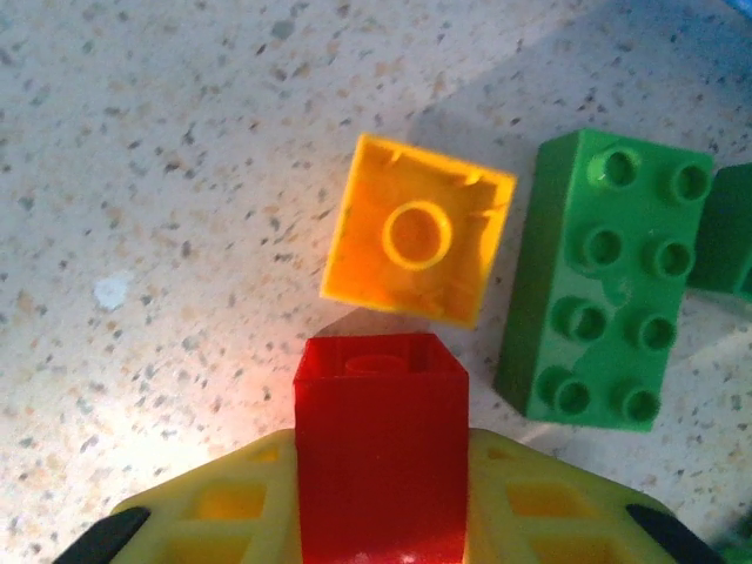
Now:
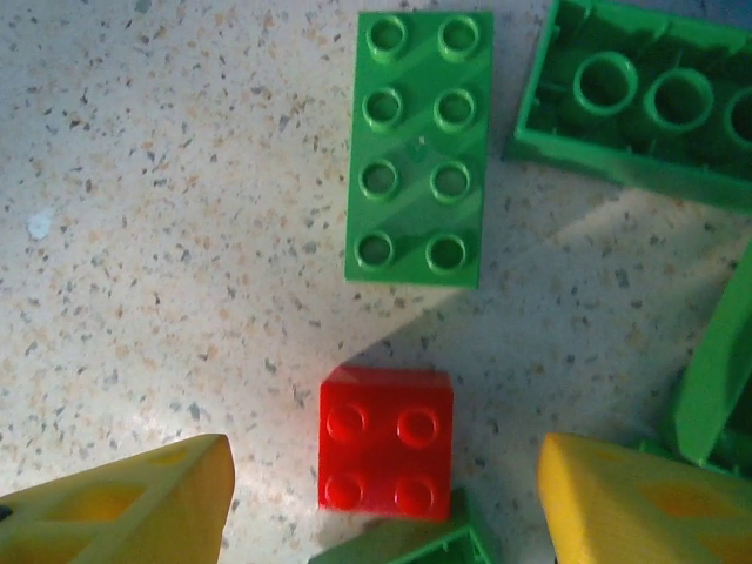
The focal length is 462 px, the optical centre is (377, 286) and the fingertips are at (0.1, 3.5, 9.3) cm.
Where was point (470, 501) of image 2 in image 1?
out of view
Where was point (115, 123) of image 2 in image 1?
[230, 176]
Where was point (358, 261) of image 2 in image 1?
[550, 405]
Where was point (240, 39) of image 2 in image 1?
[403, 99]
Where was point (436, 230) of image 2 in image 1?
[630, 379]
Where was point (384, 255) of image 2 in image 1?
[579, 401]
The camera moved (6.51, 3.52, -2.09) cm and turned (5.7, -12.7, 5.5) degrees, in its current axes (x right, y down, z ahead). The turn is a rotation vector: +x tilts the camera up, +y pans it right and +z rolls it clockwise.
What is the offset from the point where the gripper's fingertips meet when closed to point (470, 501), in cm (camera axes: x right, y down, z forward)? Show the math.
Same point in image 1: out of view, so can't triangulate
Depth by eye ≈ 11.7 cm
Right of the camera = (x - centre x) * depth / focal length = (470 - 377) * 11.7 / 462 = 2.4 cm
Down from the camera = (y - centre y) * depth / focal length = (501 - 286) * 11.7 / 462 = 5.4 cm
Offset = (right, down, depth) - fingertips = (2.4, 5.4, 11.7) - (0.1, 3.5, 9.3) = (2.3, 1.9, 2.4) cm
If I closed now, would that point be between the fingertips? no
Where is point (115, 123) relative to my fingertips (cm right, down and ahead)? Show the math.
Same point in image 1: (230, 176)
Lens distortion: small
Corrected for the turn = (230, 176) rotated by (-5.7, 12.7, -5.5) degrees = (331, 236)
Parallax in x = 331 - 115 = 216 px
Pixels from centre = 331 - 377 = -46 px
Depth = (focal length * move right - pixels from centre * move ahead) / parallax = (462 * 6.51 - (-46) * (-2.09)) / 216 = (3007.62 - 96.14) / 216 = 2911.48 / 216 = 13.5 cm
Right of the camera = (x - centre x) * depth / focal length = (115 - 377) * 13.5 / 462 = -7.7 cm
Down from the camera = (y - centre y) * depth / focal length = (123 - 286) * 13.5 / 462 = -4.8 cm
Offset = (right, down, depth) - fingertips = (-7.7, -4.8, 13.5) - (0.1, 3.5, 9.3) = (-7.8, -8.3, 4.2) cm
If I closed now, would that point be between the fingertips? no
